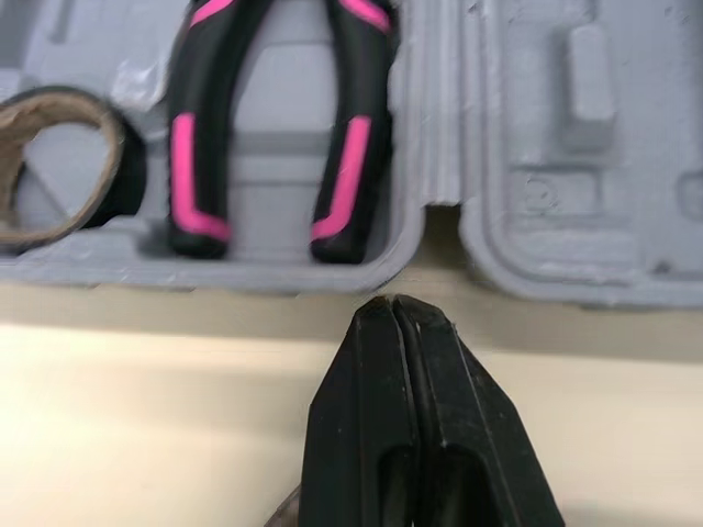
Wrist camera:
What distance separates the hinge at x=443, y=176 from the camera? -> 0.09 meters.
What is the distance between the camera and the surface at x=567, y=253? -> 0.09 meters.
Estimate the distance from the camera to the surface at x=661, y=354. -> 0.09 meters.
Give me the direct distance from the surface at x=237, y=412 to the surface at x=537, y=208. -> 0.08 meters.
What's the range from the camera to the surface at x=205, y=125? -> 0.10 meters.
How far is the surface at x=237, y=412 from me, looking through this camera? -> 0.10 meters.
